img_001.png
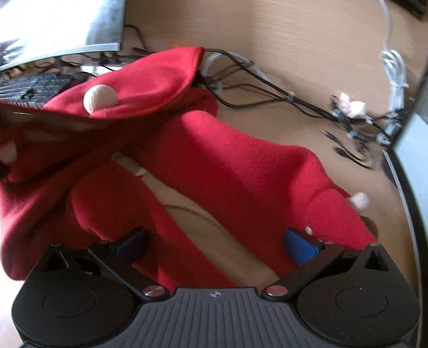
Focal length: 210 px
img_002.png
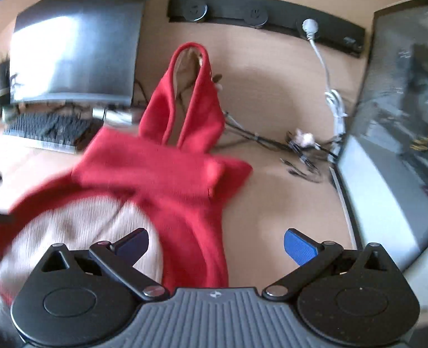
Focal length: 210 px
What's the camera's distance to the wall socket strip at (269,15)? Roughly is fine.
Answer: about 35 cm
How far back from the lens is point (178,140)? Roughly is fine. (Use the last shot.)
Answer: about 42 cm
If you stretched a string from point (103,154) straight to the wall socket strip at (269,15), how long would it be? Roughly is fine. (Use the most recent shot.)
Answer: about 45 cm
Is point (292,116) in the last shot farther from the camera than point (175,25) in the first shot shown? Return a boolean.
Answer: true
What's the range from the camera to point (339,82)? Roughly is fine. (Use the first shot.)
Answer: about 31 cm
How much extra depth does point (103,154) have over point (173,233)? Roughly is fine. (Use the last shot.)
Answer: about 5 cm
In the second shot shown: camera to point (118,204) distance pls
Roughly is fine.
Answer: about 27 cm
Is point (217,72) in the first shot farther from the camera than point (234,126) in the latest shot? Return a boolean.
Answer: false
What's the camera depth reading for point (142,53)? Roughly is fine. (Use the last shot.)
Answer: about 48 cm
